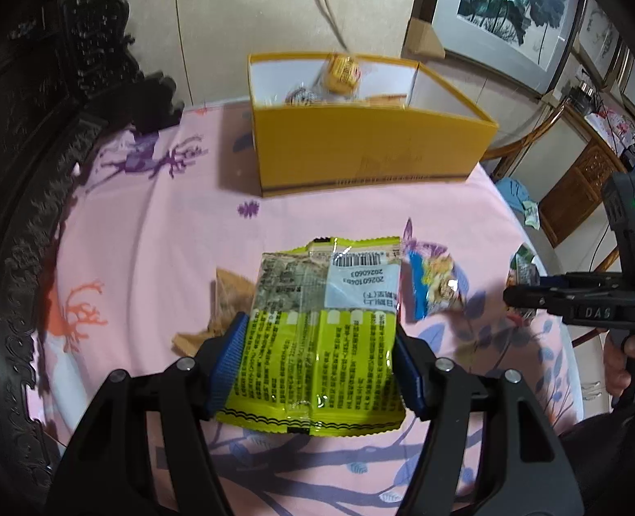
**Question:** What's the depth to the round yellow sweet seen at (343, 73)?
A) 65.4 cm B) 14.5 cm C) 30.8 cm
**Answer:** C

**Question:** i need the depth for the pink tablecloth seen at (159, 236)
A) 12.9 cm B) 3.3 cm C) 25.4 cm D) 6.6 cm
**Answer:** C

**Question:** Now determine: the lime-green snack packet seen at (318, 342) or the blue-edged snack bag seen at (433, 283), which is farther from the camera?
A) the lime-green snack packet B) the blue-edged snack bag
**Answer:** B

**Question:** Work out which of the point at (270, 371) and the point at (148, 122) is closer to the camera.
A) the point at (148, 122) B) the point at (270, 371)
**Answer:** B

